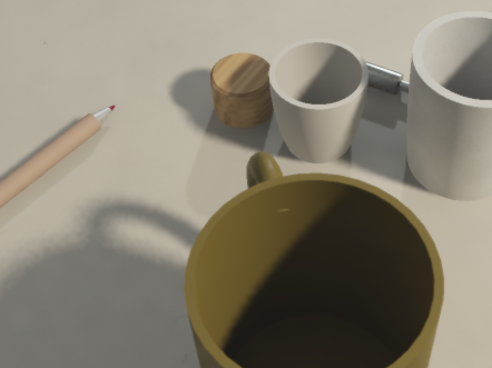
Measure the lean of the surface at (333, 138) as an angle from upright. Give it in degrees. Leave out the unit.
8
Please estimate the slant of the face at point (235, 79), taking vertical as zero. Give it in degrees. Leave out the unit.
90
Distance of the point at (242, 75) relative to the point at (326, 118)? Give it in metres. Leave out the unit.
0.060
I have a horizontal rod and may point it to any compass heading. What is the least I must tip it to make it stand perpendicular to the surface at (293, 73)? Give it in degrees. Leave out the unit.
5
